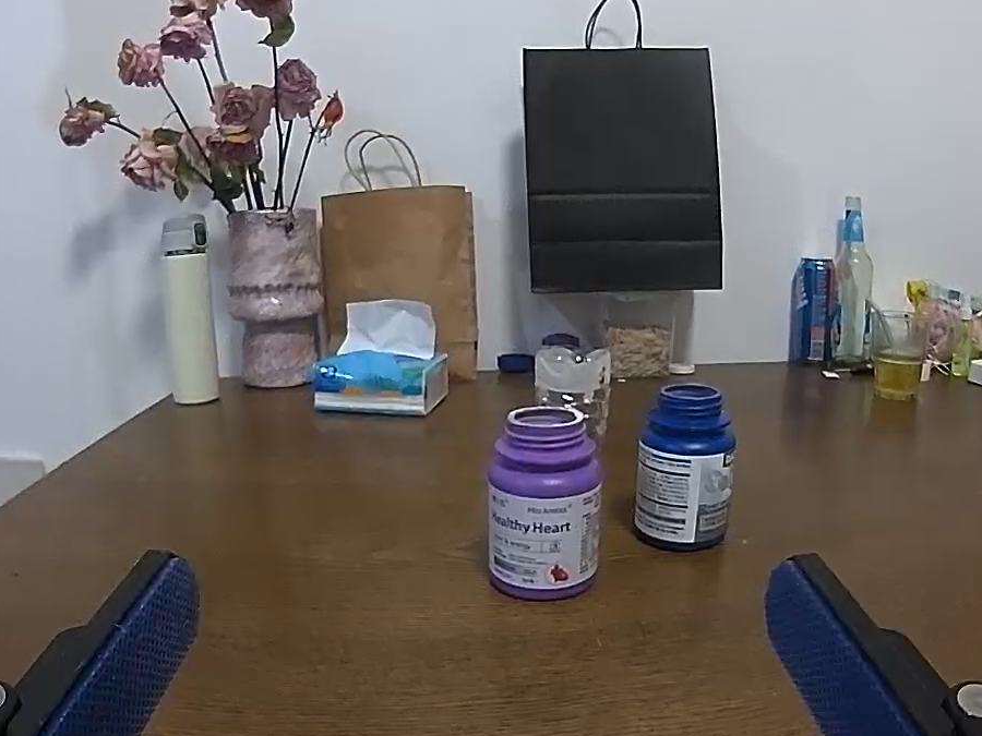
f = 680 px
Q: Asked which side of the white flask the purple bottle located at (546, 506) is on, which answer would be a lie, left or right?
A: left
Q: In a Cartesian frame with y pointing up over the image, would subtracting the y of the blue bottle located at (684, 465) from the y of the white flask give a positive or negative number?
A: positive
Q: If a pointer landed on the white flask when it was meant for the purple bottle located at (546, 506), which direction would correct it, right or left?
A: right
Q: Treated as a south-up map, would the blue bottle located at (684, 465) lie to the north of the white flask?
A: yes
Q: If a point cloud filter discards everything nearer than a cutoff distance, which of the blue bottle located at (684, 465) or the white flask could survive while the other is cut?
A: the white flask
